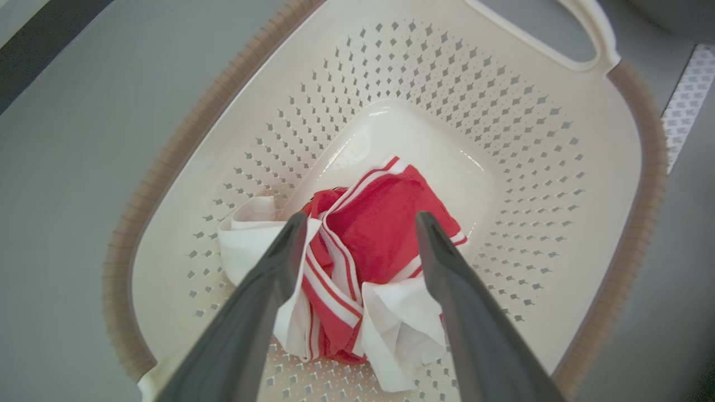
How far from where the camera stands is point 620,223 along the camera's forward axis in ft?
0.480

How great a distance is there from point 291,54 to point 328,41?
0.030m

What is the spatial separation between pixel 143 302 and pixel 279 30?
0.161m

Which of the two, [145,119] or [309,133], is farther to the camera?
[145,119]

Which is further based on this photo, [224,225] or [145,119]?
[145,119]

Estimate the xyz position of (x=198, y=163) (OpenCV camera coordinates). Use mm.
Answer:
(-83, -27, 139)

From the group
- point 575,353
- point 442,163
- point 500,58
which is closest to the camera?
point 575,353

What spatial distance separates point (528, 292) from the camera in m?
0.184

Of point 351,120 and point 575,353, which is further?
point 351,120

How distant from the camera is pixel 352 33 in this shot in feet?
0.569

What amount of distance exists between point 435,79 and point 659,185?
15.1 centimetres

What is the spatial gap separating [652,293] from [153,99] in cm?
55.6

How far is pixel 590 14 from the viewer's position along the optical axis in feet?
0.407

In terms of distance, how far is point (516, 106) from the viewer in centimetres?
18.8

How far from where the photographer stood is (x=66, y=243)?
0.808ft

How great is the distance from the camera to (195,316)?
175mm

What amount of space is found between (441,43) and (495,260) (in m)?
0.176

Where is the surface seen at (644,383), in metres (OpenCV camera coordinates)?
(0.284, 0.168, 0.250)

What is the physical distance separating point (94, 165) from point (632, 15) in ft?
1.954

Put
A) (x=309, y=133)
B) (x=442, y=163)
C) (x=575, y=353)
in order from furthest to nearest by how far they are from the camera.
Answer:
(x=442, y=163) → (x=309, y=133) → (x=575, y=353)

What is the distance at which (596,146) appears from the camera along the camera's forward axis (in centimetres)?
16.2

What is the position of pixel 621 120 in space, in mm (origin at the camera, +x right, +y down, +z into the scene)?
(147, -53, 145)

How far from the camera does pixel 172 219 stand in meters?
0.141
